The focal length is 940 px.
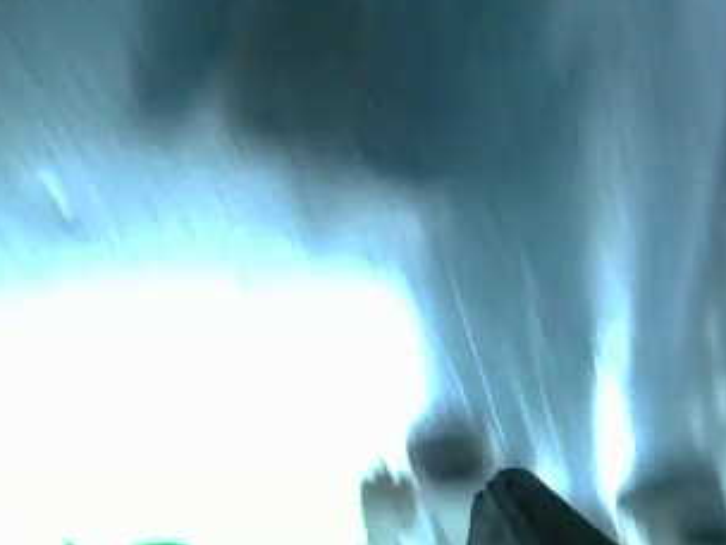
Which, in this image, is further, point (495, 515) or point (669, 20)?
point (669, 20)

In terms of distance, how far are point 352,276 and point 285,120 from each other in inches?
1.21

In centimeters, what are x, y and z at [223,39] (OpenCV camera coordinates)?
(-2.5, -4.1, 16.1)

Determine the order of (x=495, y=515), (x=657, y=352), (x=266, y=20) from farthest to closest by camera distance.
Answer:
(x=657, y=352)
(x=266, y=20)
(x=495, y=515)

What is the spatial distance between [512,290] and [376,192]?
0.031 m

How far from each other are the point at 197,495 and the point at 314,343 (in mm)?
38

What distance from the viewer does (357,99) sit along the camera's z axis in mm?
165

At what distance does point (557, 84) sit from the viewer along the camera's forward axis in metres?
0.168

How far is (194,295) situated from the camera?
172 mm

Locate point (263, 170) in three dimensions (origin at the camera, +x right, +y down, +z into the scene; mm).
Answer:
(-18, -18, 167)

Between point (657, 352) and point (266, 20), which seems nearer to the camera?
point (266, 20)

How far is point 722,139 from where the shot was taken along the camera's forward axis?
0.173 metres

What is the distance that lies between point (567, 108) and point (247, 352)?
0.237ft

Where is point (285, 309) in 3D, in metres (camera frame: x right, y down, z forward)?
(-0.015, 0.007, 0.174)

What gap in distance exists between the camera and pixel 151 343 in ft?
0.568

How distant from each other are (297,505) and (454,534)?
1.19 inches

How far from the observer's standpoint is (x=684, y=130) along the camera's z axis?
0.564ft

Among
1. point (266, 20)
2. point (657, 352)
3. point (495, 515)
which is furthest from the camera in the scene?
point (657, 352)

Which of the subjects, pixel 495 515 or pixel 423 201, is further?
pixel 423 201

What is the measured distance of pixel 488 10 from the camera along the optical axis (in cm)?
16.4

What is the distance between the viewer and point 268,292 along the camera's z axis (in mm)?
173

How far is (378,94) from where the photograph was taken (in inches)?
6.52

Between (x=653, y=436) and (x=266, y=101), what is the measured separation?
0.309 feet
